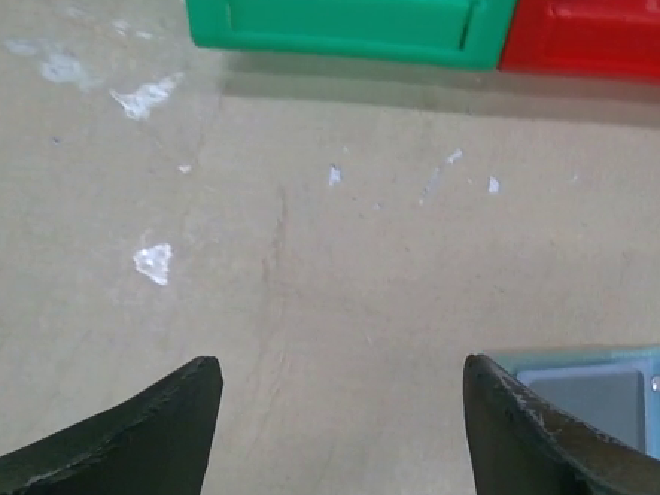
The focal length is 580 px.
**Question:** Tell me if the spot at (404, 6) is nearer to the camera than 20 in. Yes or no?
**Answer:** Yes

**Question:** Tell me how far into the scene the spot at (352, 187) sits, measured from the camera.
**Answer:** The depth is 25.6 cm.

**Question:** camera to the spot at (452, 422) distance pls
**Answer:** Roughly 25.0 cm from the viewpoint.

